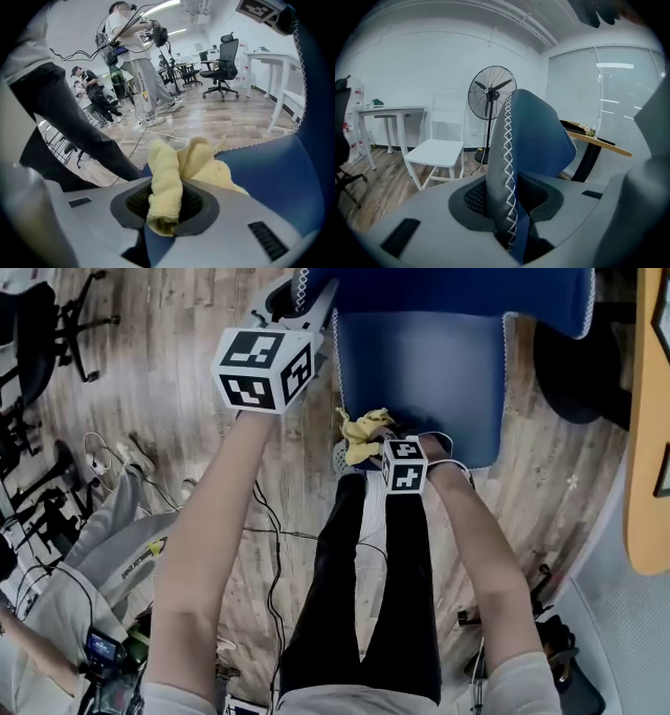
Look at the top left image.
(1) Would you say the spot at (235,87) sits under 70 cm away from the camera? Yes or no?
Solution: no
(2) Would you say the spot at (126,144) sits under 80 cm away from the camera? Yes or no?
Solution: no
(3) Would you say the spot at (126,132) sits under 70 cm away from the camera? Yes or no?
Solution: no
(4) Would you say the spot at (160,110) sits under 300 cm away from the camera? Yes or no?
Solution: yes
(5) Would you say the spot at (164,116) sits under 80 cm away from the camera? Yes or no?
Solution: no
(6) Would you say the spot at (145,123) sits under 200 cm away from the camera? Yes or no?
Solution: yes
